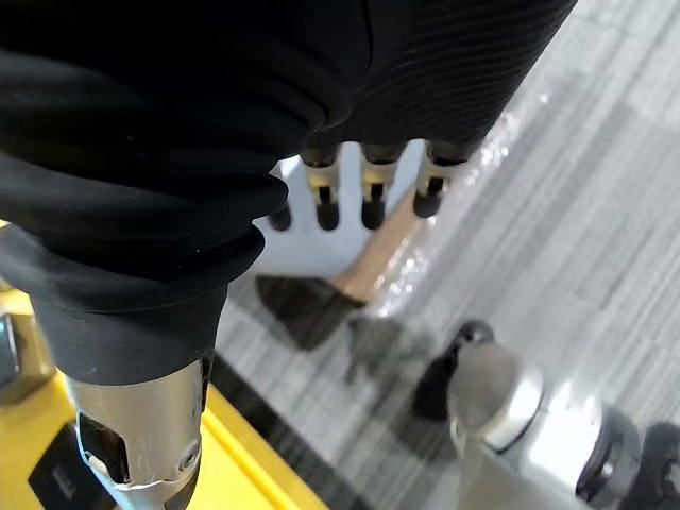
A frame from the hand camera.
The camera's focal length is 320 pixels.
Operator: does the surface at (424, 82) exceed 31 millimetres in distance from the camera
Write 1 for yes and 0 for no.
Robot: 1
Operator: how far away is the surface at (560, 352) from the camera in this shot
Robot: I'd say 515 millimetres.
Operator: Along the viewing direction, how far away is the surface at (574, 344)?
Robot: Its depth is about 512 millimetres.
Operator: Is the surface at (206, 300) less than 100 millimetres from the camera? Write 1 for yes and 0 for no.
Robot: 1
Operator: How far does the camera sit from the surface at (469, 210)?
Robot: It's roughly 570 millimetres from the lens.
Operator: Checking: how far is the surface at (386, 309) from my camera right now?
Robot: It's 589 millimetres away.
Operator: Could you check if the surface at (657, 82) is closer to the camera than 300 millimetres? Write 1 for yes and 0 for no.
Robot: 0
